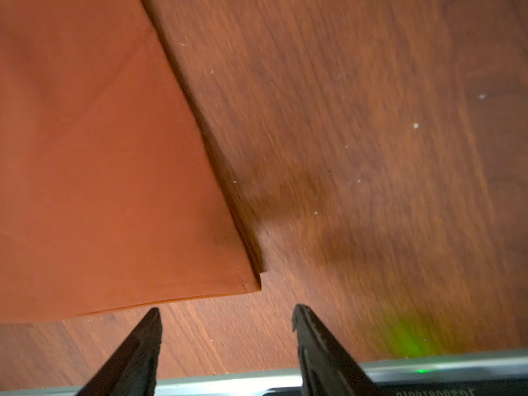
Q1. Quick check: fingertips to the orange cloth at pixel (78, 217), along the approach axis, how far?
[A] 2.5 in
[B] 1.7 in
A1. [A] 2.5 in

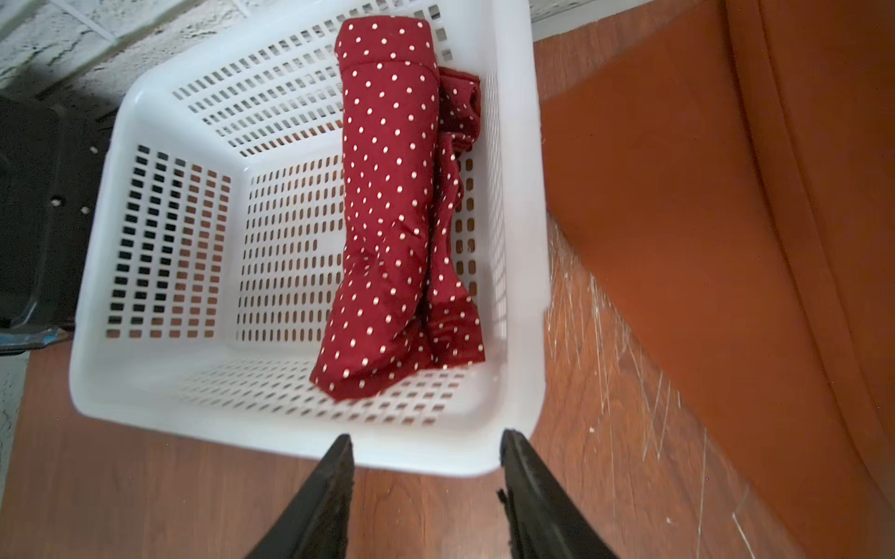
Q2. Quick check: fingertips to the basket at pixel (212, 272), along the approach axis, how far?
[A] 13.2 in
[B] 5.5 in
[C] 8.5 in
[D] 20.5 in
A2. [C] 8.5 in

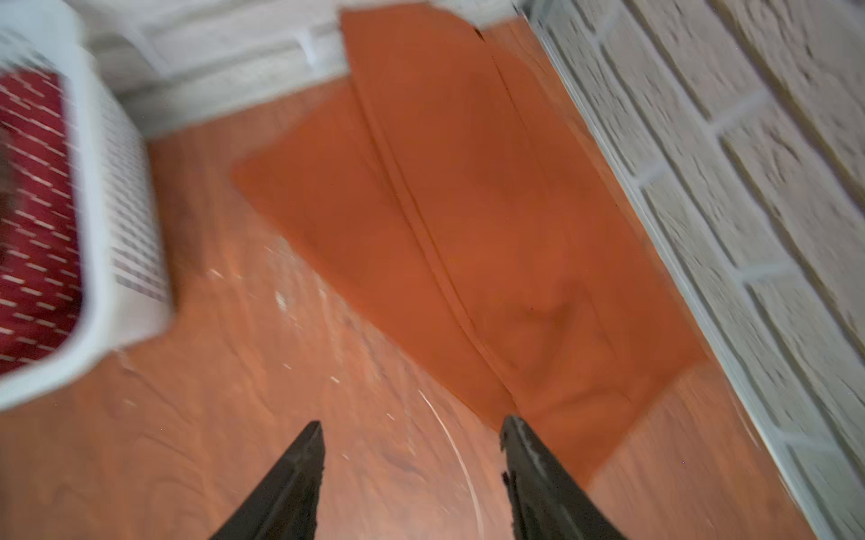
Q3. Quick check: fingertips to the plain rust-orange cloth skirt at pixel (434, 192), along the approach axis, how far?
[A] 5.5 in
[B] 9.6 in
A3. [B] 9.6 in

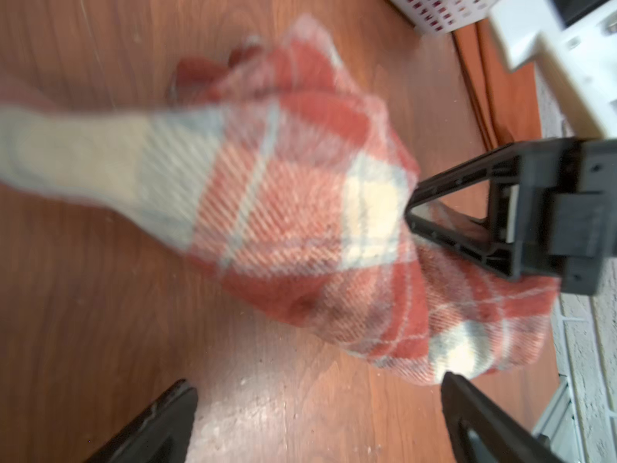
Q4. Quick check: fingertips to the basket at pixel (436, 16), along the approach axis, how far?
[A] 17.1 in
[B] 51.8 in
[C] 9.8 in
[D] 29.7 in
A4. [C] 9.8 in

